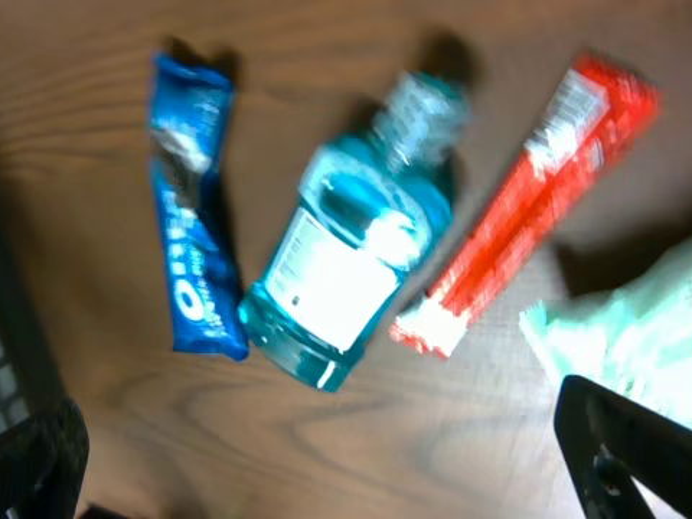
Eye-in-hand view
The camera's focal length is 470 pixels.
Is the gripper to the left of the red wrapper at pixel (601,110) in the image?
Answer:
yes
Determine how far the end effector tips are from the teal mouthwash bottle. Use millimeters. Answer in a sentence.
Answer:
The separation between the fingertips and the teal mouthwash bottle measures 133 mm.
Camera-to-red wrapper range, in millimeters? Answer in a sentence.
Answer:
Relative to the camera, the red wrapper sits at a depth of 185 mm.
